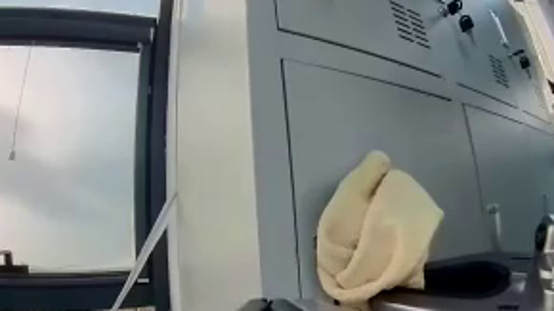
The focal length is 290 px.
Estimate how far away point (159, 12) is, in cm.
91.6
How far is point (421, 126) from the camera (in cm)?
29.4
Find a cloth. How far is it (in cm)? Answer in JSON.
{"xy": [375, 224], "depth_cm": 18.0}
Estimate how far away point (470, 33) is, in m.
0.431
